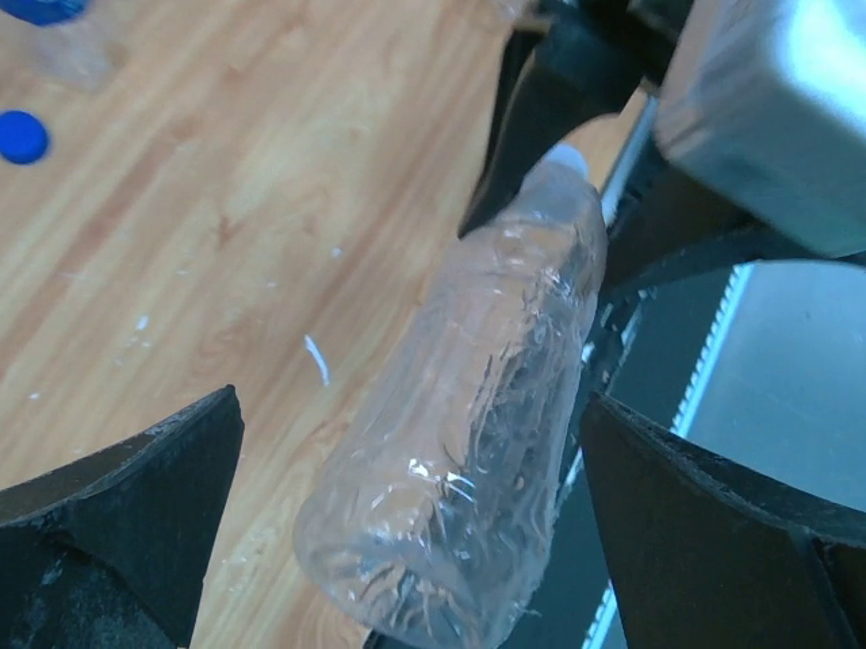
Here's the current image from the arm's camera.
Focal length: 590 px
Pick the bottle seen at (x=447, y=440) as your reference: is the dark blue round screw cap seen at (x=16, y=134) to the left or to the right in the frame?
left
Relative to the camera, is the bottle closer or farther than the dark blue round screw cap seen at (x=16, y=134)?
closer
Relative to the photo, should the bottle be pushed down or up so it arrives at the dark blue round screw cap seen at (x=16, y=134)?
up
